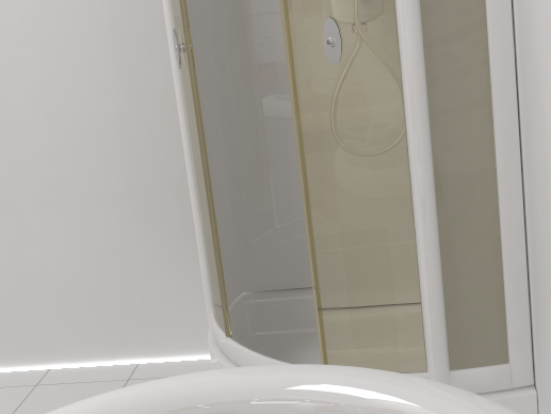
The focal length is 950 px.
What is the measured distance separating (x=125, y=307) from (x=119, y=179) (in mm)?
464

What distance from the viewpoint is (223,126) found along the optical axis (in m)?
3.11

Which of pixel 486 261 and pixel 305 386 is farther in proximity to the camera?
pixel 486 261

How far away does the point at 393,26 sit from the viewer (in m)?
2.10

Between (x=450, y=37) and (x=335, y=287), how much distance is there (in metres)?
0.65

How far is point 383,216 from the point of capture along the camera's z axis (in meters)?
2.22

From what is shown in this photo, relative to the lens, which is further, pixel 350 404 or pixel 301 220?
pixel 301 220

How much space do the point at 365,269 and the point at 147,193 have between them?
1.18 metres

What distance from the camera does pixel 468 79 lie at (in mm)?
2126

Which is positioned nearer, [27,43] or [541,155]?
[541,155]

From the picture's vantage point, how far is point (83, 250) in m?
3.30

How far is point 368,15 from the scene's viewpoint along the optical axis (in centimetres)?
211

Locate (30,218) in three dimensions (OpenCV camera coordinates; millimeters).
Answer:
(-857, 39, 3296)

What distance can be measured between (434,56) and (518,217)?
0.43 meters

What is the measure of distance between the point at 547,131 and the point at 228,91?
149cm

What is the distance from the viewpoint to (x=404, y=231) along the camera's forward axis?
2.22m

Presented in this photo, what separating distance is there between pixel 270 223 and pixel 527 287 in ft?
3.68

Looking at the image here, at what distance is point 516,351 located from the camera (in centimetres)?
228

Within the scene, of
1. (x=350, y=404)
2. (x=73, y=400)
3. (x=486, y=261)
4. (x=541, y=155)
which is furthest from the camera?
(x=73, y=400)

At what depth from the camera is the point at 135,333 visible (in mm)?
3360

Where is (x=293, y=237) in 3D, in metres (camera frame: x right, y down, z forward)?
(0.06, 0.10, 3.18)

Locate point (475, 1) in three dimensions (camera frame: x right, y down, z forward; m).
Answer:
(0.44, -0.45, 2.09)

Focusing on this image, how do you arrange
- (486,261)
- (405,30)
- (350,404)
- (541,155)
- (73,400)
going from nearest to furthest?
(350,404)
(541,155)
(405,30)
(486,261)
(73,400)
